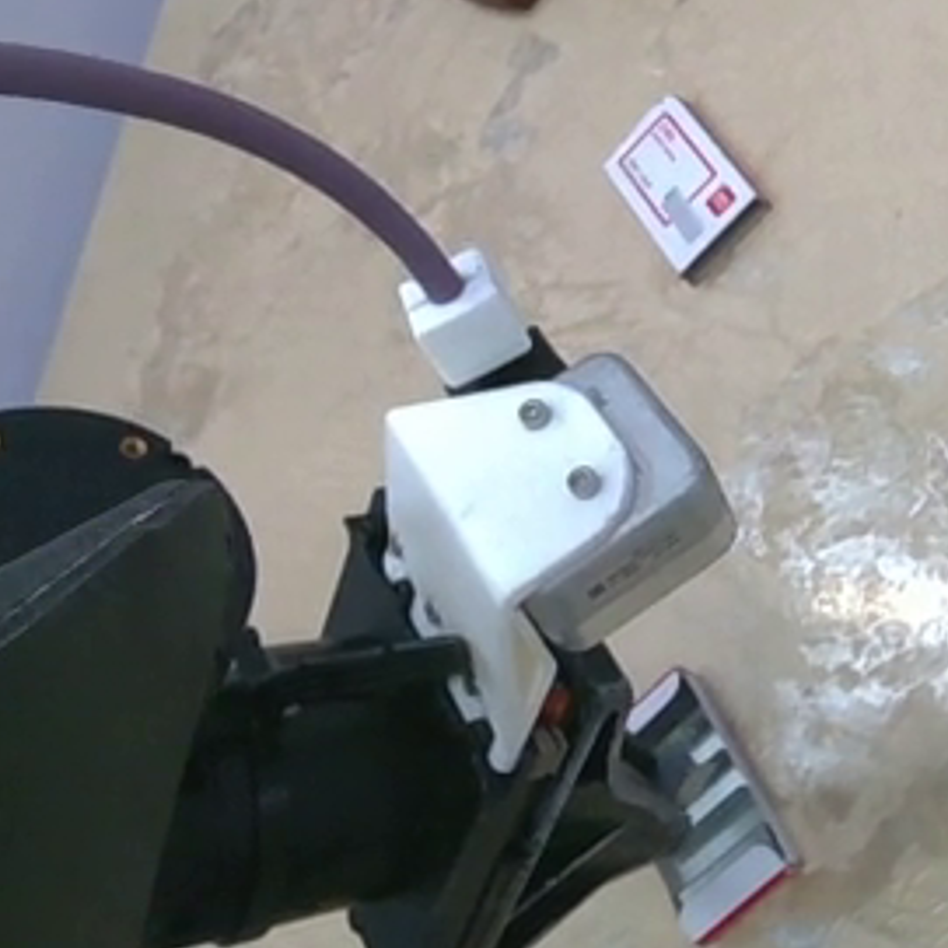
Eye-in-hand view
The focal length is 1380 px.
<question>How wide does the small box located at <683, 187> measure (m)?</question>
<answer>0.038</answer>
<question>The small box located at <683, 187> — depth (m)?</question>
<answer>0.490</answer>
